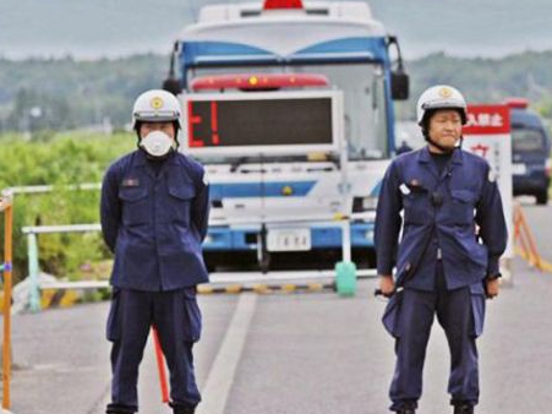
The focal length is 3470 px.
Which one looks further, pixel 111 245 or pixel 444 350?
pixel 444 350

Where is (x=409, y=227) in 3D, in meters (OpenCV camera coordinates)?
(0.52, 0.08, 13.54)

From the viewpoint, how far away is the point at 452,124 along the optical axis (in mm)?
12965

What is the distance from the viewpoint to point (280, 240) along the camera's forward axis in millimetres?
32940

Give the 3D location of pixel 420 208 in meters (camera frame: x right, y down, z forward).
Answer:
(0.56, 0.01, 13.36)

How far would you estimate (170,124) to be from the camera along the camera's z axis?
1428 cm

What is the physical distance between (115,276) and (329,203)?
20536 millimetres

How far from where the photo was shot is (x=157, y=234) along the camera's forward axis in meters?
14.8

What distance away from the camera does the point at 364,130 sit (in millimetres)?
39034

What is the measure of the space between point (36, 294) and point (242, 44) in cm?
625

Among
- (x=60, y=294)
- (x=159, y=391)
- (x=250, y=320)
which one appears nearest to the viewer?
(x=159, y=391)

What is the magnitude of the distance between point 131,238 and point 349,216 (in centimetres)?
1728

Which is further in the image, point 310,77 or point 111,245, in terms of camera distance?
point 310,77

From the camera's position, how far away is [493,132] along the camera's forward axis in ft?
102

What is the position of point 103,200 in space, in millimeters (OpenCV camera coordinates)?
(-748, -29, 15058)

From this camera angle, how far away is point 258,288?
1478 inches

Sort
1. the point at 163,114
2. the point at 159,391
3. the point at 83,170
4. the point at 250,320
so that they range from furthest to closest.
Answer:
1. the point at 83,170
2. the point at 250,320
3. the point at 159,391
4. the point at 163,114

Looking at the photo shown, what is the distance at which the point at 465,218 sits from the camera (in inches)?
524

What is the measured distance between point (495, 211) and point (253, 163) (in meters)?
22.6

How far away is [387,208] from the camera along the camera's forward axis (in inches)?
540

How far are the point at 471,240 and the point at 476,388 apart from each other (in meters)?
1.72

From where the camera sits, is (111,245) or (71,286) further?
(71,286)

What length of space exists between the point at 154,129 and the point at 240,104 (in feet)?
45.3
